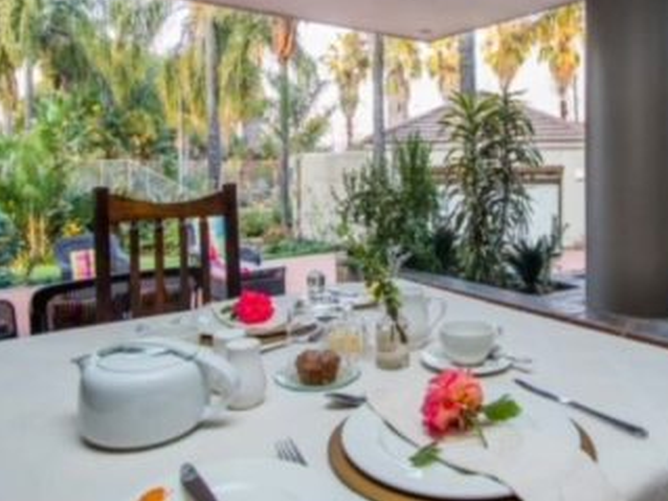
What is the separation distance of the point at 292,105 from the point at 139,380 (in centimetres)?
1483

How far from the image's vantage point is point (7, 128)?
40.3 feet

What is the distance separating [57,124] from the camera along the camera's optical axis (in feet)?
27.7

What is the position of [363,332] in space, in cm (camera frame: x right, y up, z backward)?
(6, -17, -127)

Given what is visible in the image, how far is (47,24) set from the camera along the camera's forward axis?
43.5 ft

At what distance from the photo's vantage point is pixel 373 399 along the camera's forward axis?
0.97 meters

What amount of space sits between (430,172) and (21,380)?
3664 millimetres

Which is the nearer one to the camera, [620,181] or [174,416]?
[174,416]

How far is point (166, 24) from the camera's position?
43.1 ft

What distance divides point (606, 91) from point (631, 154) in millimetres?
364

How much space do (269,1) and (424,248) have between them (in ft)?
6.43

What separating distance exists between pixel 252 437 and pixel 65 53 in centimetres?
1445

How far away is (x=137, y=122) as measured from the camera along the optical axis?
13.8 m

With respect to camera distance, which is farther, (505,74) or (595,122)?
(505,74)

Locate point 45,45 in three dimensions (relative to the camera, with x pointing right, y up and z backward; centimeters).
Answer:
(-572, 414, -1351)

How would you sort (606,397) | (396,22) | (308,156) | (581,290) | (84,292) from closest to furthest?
(606,397)
(84,292)
(581,290)
(396,22)
(308,156)

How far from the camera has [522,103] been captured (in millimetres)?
4019

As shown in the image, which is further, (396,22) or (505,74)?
(505,74)

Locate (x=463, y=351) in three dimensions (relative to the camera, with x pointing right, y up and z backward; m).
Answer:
(0.25, -0.19, -1.15)

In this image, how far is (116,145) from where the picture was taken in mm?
13468

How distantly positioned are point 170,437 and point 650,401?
74 centimetres

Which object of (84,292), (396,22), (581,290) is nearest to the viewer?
(84,292)

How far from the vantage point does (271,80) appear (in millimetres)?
13849
